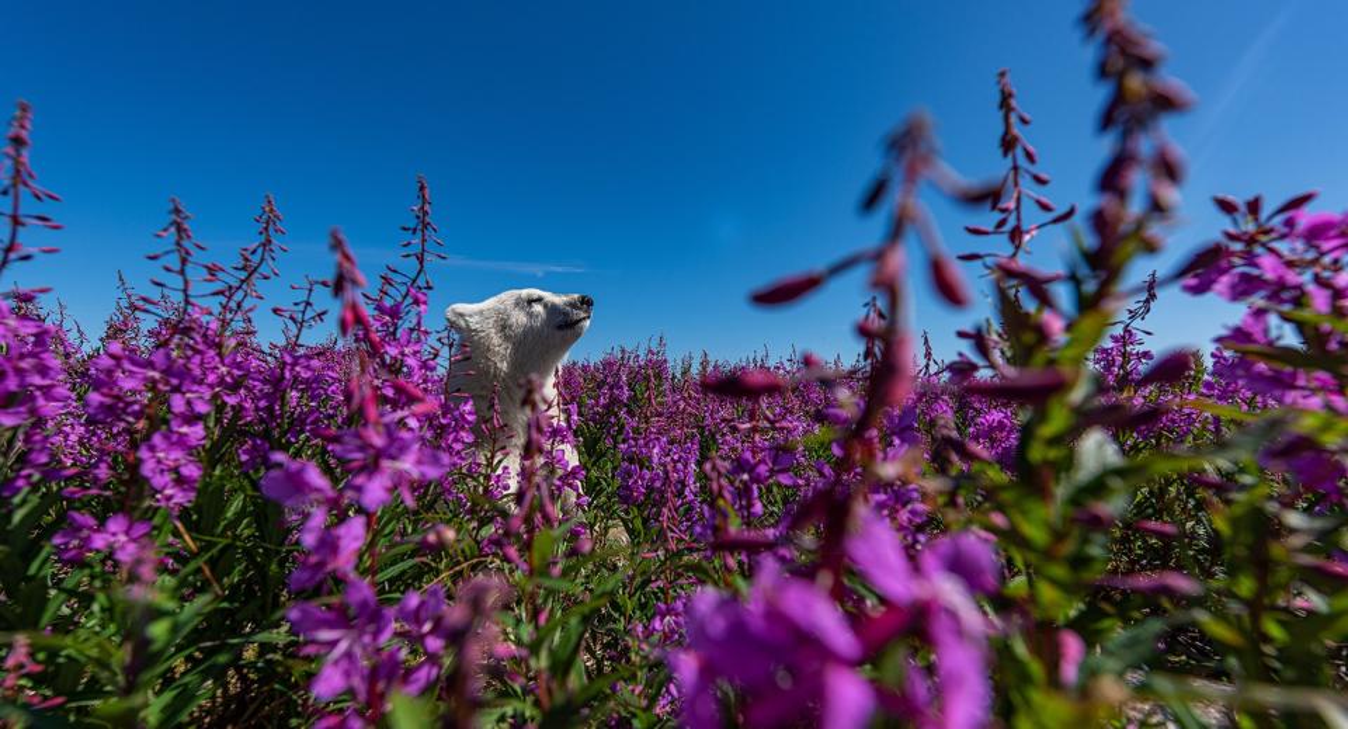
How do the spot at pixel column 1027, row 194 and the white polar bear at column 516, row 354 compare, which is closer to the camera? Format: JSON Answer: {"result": "spot at pixel column 1027, row 194"}
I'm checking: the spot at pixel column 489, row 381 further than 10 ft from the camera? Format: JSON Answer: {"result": false}
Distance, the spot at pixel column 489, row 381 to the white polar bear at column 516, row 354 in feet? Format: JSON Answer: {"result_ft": 0.5}
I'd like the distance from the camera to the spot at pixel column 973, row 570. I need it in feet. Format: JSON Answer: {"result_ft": 1.5}
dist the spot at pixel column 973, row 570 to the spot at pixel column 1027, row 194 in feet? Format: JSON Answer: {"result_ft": 2.0}
